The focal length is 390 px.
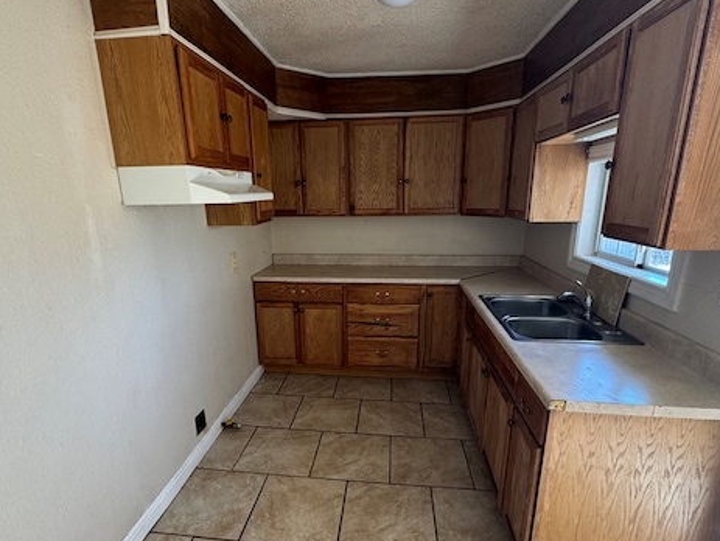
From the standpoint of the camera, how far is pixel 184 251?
7.06 feet

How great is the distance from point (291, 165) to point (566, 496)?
2.89m

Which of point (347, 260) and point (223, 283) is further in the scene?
point (347, 260)

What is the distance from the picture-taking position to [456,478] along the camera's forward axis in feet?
6.94

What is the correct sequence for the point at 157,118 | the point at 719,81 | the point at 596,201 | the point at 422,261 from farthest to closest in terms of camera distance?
the point at 422,261, the point at 596,201, the point at 157,118, the point at 719,81

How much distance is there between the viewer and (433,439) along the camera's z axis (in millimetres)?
2465

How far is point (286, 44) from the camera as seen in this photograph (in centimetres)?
254

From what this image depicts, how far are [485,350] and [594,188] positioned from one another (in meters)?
1.23

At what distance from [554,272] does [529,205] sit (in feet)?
1.85

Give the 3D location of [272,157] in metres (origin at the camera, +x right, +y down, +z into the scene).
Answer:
(-0.74, -0.92, 3.35)

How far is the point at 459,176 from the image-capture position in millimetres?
3236

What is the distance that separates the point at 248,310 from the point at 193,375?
931 millimetres

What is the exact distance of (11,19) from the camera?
1.20 metres

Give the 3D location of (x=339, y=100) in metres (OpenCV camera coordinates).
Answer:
(-0.17, -1.30, 3.17)

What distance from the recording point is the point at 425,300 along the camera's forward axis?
3155 millimetres

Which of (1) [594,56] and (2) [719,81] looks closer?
(2) [719,81]

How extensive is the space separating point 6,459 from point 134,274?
834mm

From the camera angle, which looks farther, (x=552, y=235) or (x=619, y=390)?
(x=552, y=235)

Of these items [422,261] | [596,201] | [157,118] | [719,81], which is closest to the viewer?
[719,81]

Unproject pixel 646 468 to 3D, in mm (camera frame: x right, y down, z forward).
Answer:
(964, 677, 1314)

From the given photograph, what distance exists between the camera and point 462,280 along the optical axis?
3.04 metres

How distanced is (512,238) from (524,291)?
100 cm

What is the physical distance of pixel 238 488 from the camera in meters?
2.00
